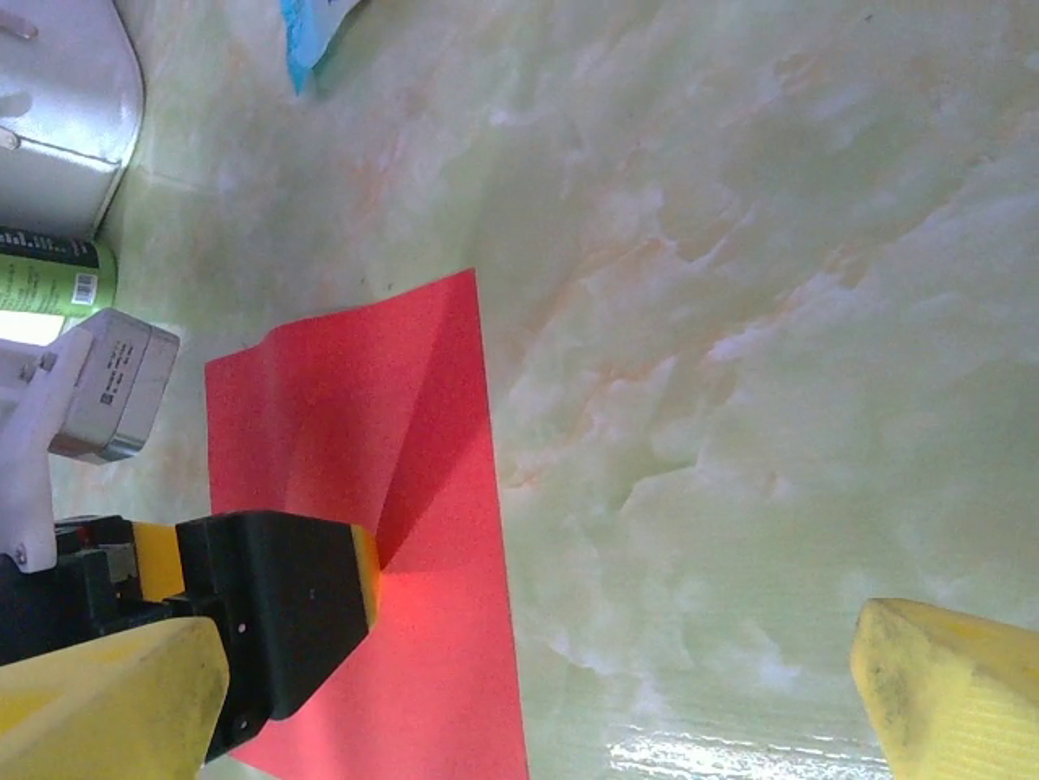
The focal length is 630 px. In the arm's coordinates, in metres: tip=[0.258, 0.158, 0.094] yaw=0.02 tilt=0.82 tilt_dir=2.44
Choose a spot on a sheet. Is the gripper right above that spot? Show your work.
Sheet: at (422, 390)
Going straight down, the gripper lands at: (745, 551)
Gap right in the picture ≈ -0.113 m
Gap up in the picture ≈ 0.047 m
Picture right, in the arm's axes = (cos(yaw), sin(yaw)) = (cos(0.02), sin(0.02)) = (1.000, 0.020)
Picture up, in the arm's axes = (-sin(yaw), cos(yaw)) = (-0.020, 1.000)
Move = gap right * picture right + gap up * picture up = -0.113 * (1.000, 0.020) + 0.047 * (-0.020, 1.000) = (-0.114, 0.045) m
New position = tip + move = (0.258, 0.158) + (-0.114, 0.045) = (0.144, 0.203) m
Length of the move = sqrt((-0.114)^2 + 0.045^2) = 0.123 m
Lined up (within 0.02 m)? 0.123 >= 0.02, so no
